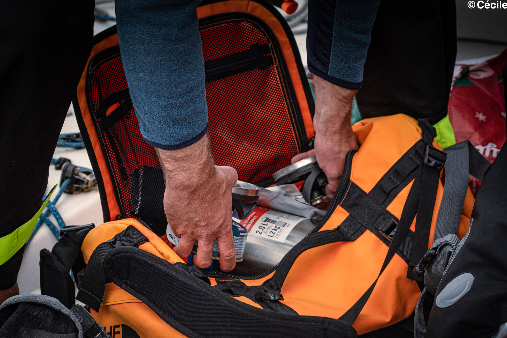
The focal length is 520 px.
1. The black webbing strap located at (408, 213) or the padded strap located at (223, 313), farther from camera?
The black webbing strap, I'd say.
